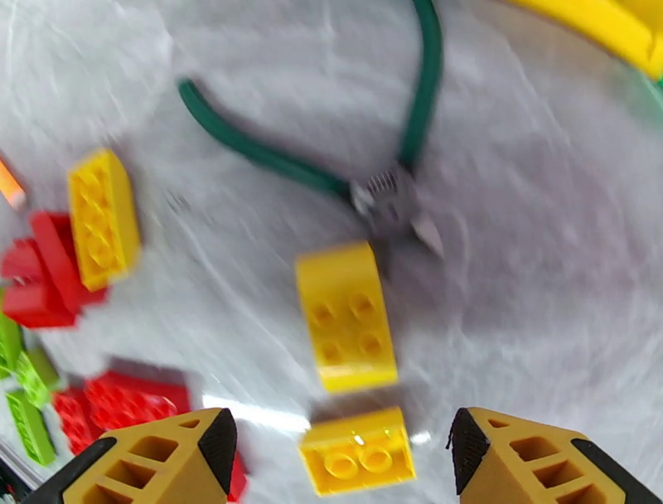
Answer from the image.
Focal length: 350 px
A curtain drawn across the picture starting from the right side would cover which first, the yellow brick located at [104, 223] or the yellow lego located at [339, 286]?
[A] the yellow brick
[B] the yellow lego
B
Suppose something hits the yellow brick located at [104, 223] on the side opposite the yellow lego located at [339, 286]. Does the yellow brick located at [104, 223] move right or left in the image?
[A] right
[B] left
A
